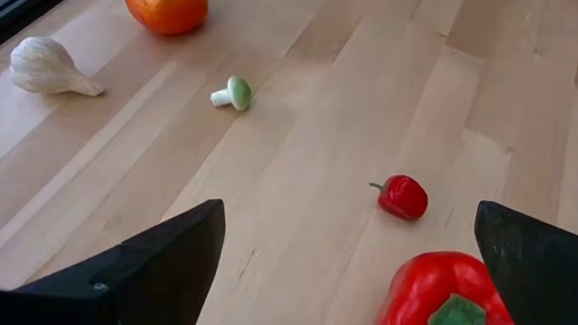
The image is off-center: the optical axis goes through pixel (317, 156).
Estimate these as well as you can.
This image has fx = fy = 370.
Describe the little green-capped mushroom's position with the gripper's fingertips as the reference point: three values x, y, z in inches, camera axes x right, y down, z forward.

(-3.2, -2.9, 8.0)

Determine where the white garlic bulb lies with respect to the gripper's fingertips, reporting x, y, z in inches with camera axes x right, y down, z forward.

(-9.0, -3.6, 7.3)

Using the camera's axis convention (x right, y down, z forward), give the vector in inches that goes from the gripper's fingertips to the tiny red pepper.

(2.1, 0.4, 6.6)

